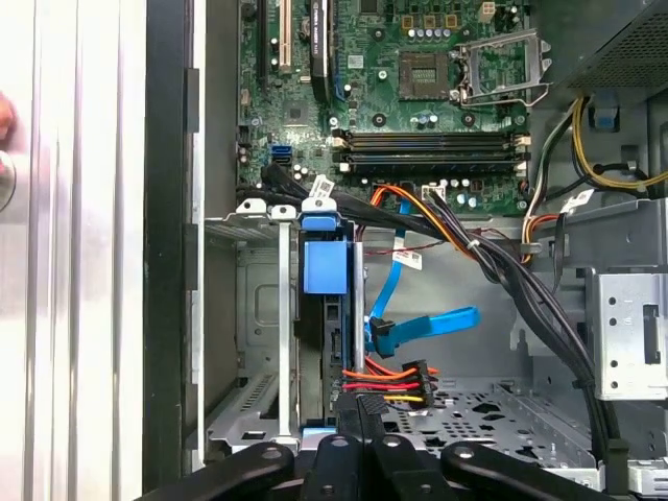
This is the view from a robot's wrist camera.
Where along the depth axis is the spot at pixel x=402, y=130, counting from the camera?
It's about 34.9 cm away.
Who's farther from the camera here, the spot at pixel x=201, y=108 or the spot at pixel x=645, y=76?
It would be the spot at pixel x=645, y=76.
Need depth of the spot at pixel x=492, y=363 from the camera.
Around 35.7 cm.
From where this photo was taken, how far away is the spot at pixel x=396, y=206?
Close to 31.4 cm.
